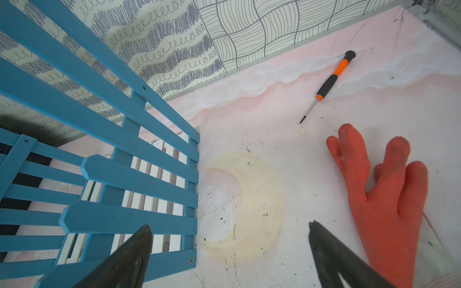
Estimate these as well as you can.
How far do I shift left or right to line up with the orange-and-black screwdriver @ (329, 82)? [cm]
Estimate: 15.9 cm to the right.
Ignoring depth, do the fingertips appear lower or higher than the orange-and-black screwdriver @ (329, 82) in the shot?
In the shot, the fingertips appear lower than the orange-and-black screwdriver @ (329, 82).
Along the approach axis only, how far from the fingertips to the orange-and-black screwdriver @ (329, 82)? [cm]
Around 20.9 cm to go.
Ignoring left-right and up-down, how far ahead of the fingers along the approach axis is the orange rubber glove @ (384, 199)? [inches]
Estimated 2.3 in.
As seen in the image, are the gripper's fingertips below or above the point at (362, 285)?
The gripper's fingertips appear above the point at (362, 285) in the image.
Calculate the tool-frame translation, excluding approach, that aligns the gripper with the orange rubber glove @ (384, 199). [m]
Shift 0.154 m to the right and 0.032 m down.
